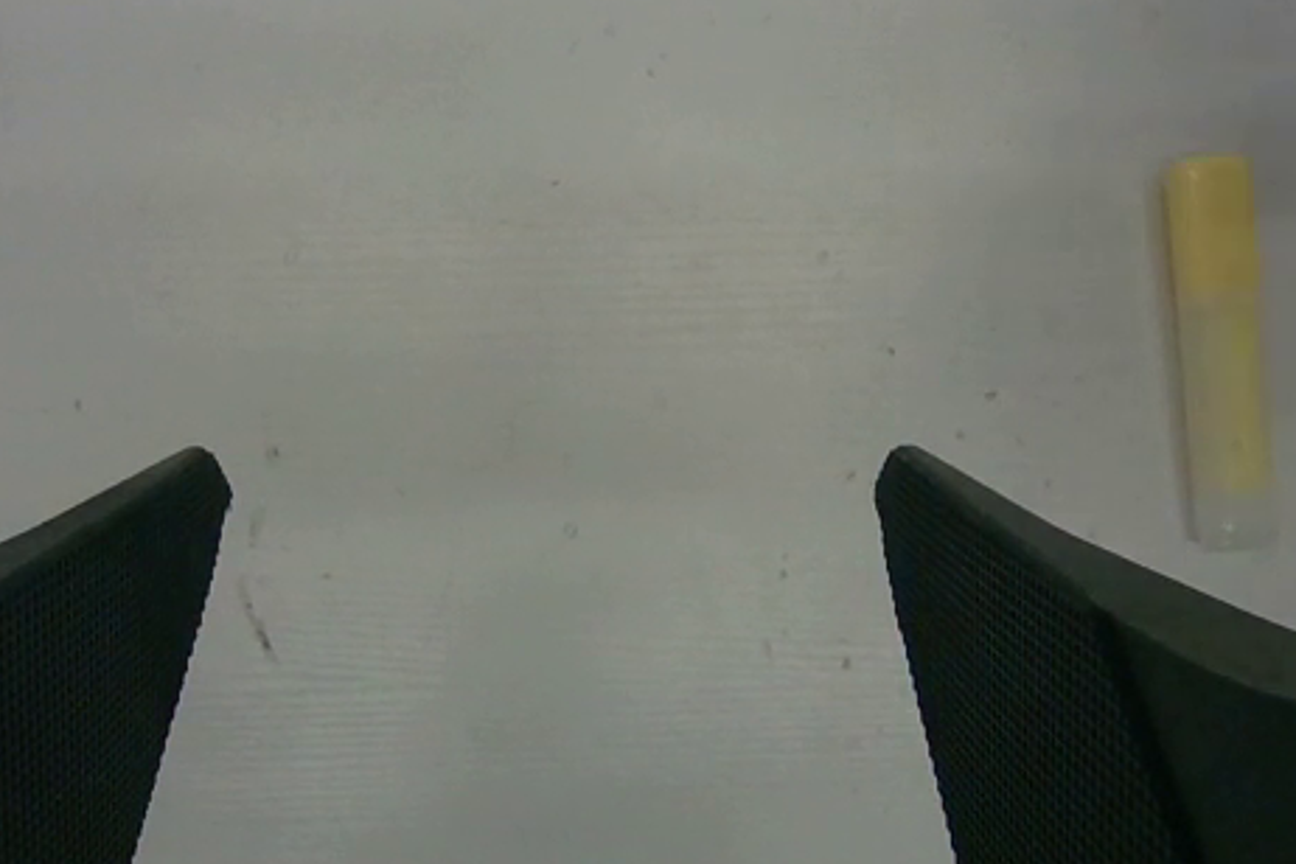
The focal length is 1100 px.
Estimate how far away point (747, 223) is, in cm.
33.7
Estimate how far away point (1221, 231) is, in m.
0.323
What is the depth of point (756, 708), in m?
0.324
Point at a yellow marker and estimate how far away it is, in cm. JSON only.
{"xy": [1213, 242], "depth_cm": 32.3}
